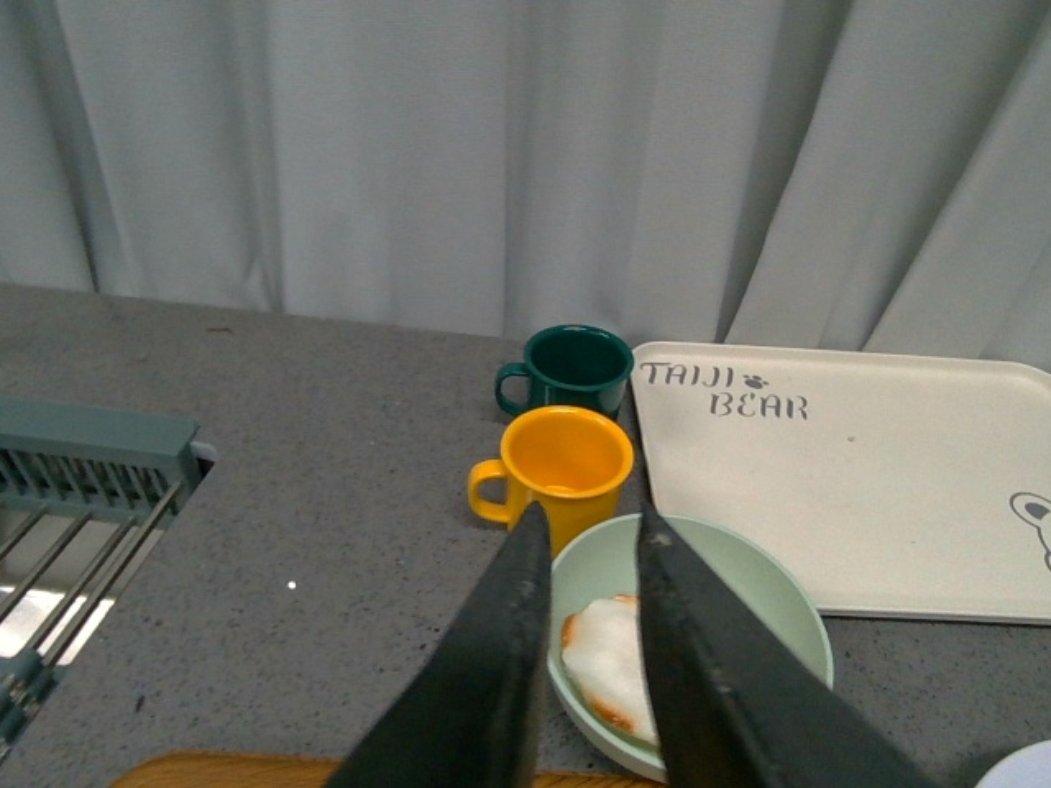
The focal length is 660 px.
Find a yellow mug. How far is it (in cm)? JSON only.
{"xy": [567, 458], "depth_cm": 41.1}
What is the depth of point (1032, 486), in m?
0.474
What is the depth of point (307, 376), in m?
0.544
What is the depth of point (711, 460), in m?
0.482
